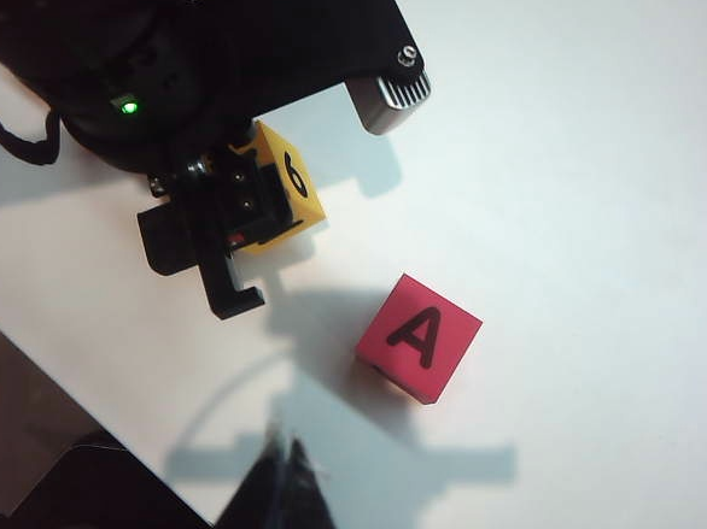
Q: The red block near (418,339) sits on which side of the fingers, left or right?
A: right
Q: If you want to line up with the yellow block near (273,148), is it a left or a right move?
A: left
Q: How far ahead of your fingertips is the yellow block near (273,148), counting only the way the gripper faces? No need to be exact.
A: 20 cm
Q: How far is the red block near (418,339) in front of your fingers, counting only the gripper's forward direction? No need to be exact.
A: 16 cm
